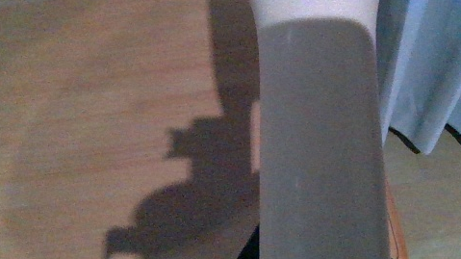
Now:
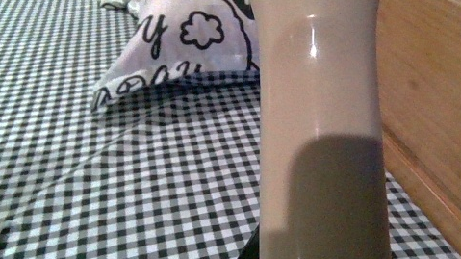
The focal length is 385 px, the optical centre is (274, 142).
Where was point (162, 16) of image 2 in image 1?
out of view
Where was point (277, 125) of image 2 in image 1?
moved
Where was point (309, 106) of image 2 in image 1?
moved
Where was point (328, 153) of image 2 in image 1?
moved
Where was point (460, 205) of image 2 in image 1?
out of view
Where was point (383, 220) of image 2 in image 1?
on the gripper
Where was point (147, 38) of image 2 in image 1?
out of view
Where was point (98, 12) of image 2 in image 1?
out of view
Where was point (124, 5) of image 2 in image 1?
out of view
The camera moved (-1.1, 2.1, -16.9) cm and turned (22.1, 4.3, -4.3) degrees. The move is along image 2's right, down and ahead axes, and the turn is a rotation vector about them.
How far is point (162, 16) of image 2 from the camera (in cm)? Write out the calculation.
Match in image 1: out of view, so can't triangulate
Depth ≈ 59.6 cm
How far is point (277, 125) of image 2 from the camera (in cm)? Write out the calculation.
Match in image 1: it moved, so can't triangulate
Depth ≈ 7.5 cm
